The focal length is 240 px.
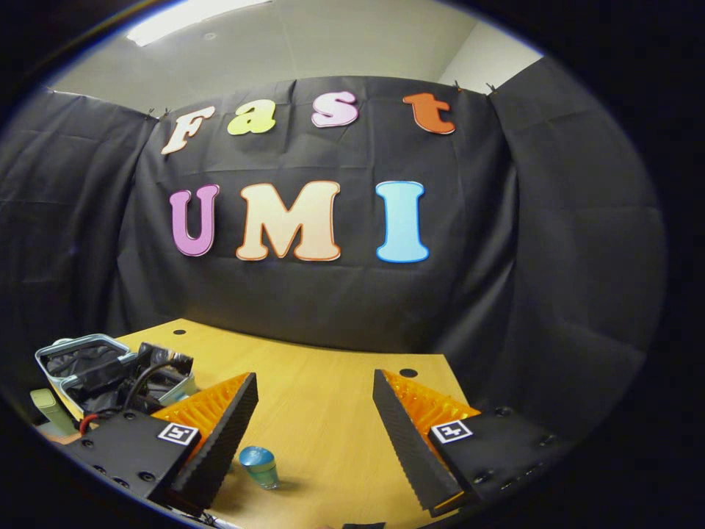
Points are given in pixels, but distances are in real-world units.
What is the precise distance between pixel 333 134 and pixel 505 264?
2.855 feet

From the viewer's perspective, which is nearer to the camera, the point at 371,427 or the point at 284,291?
the point at 371,427

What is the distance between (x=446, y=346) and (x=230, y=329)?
86.3 centimetres

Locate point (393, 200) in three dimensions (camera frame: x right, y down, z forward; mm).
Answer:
(148, -249, 781)

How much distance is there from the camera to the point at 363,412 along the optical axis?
0.453m

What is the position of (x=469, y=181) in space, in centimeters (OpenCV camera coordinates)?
(44.9, -34.7, 75.9)

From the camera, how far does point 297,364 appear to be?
0.661 meters

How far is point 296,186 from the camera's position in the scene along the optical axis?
795 millimetres

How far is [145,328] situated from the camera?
817 millimetres

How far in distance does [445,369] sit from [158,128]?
1.935 meters

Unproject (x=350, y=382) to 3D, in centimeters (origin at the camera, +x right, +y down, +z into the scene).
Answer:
(0.6, 37.5, 59.1)

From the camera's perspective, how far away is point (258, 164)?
31.01 inches

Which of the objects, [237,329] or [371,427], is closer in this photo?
[371,427]

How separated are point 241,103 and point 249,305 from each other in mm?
1075

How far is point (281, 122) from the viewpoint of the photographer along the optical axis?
0.789 meters

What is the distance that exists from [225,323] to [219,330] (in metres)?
0.050

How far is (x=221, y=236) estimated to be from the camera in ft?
2.592

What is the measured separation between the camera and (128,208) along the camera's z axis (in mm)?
794

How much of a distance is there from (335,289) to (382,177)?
478mm

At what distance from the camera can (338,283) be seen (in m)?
0.791
